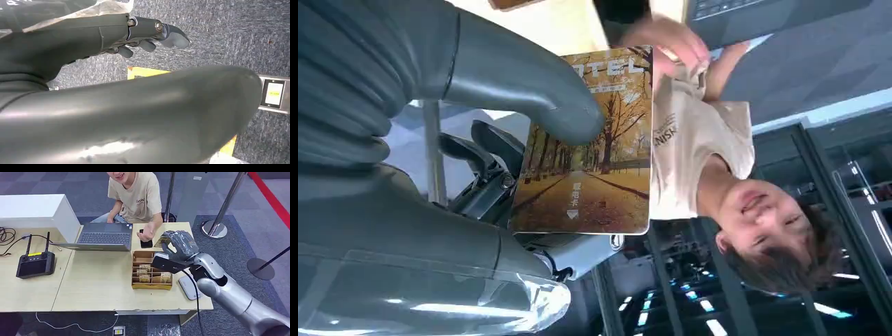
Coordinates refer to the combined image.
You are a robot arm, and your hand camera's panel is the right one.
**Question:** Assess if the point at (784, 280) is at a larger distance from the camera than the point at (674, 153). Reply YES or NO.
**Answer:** NO.

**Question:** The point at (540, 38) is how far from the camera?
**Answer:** 48.3 cm.

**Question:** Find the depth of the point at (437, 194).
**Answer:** 138.7 cm.

